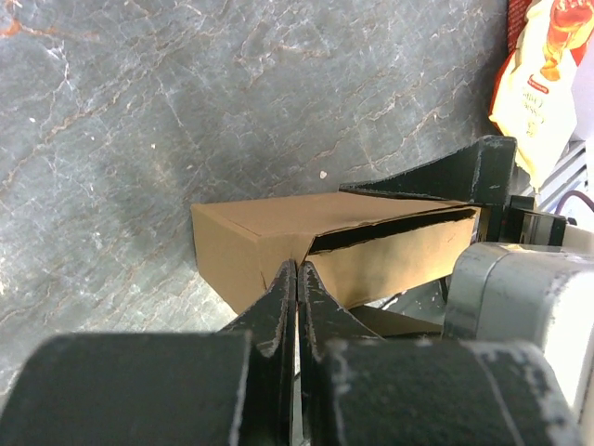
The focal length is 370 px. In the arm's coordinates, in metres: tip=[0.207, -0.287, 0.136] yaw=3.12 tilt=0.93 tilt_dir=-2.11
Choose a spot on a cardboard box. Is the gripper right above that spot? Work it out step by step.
Cardboard box: pixel (374, 248)
Where the gripper would land: (257, 258)
Gap right in the picture ≈ 0.047 m
Gap up in the picture ≈ 0.004 m
Picture right, in the arm's axes = (cos(yaw), sin(yaw)) = (cos(3.12), sin(3.12)) = (-1.000, 0.022)
Picture up, in the arm's axes = (-sin(yaw), cos(yaw)) = (-0.022, -1.000)
Move = gap right × picture right + gap up × picture up = 0.047 × (-1.000, 0.022) + 0.004 × (-0.022, -1.000) = (-0.047, -0.003) m
Goal = tip + move = (0.207, -0.287) + (-0.047, -0.003) = (0.160, -0.290) m
Length of the move = √((-0.047)² + (-0.003)²) = 0.047 m
Lined up (within 0.02 m)? 0.047 ≥ 0.02, so no
